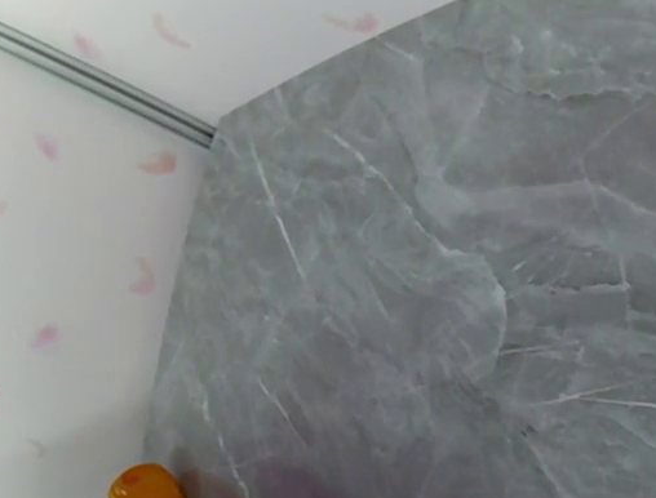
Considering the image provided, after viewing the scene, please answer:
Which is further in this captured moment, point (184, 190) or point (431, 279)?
point (184, 190)

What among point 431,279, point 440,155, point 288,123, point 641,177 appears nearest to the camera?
point 641,177

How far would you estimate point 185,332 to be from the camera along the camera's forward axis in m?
0.735

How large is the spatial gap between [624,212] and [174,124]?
2.416 ft

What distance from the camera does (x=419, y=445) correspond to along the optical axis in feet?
1.299

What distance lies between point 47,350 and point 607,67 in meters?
0.785

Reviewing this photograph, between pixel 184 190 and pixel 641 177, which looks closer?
pixel 641 177

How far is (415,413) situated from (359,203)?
222 mm

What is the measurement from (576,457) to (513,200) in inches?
7.85

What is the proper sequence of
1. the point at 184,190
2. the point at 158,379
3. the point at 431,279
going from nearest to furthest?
the point at 431,279 < the point at 158,379 < the point at 184,190

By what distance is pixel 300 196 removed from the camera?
62.6 centimetres

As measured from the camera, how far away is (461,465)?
1.189 feet

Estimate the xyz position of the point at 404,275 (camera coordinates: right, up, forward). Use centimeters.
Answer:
(6.5, -2.2, 46.6)

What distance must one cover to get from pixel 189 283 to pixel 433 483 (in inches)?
19.76

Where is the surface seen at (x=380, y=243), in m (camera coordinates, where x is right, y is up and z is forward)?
(0.048, 0.005, 0.503)

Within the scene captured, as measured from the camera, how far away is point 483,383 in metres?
0.373

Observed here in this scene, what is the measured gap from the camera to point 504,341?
37.2 centimetres

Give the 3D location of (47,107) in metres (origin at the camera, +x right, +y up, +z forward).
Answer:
(-0.441, 0.221, 0.748)

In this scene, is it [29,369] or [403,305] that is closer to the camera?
[403,305]

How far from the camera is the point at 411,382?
1.387ft

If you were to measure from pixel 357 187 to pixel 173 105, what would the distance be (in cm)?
46.2

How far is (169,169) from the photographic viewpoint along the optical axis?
2.919 ft

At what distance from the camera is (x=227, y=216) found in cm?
74.6
